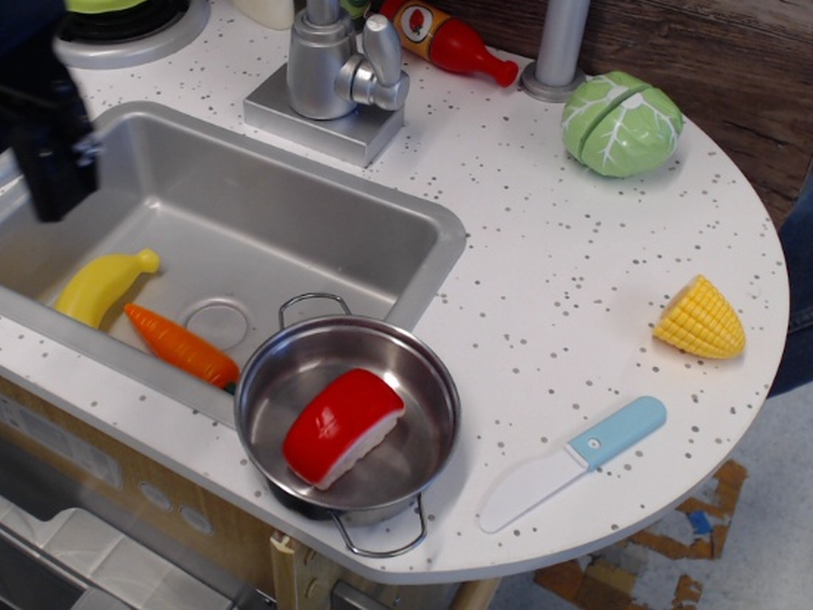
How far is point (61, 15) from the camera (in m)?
0.324
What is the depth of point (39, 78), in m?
0.299
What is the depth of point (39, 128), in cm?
30.5
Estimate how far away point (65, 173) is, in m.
0.339
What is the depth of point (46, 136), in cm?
31.0
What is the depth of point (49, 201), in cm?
33.1
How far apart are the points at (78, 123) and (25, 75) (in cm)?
2.3
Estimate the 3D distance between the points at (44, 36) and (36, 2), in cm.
1.2
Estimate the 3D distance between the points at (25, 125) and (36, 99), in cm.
1.0
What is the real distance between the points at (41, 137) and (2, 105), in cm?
2.7
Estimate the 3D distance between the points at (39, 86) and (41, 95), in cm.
0.4
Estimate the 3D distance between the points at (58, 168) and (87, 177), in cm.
1.7
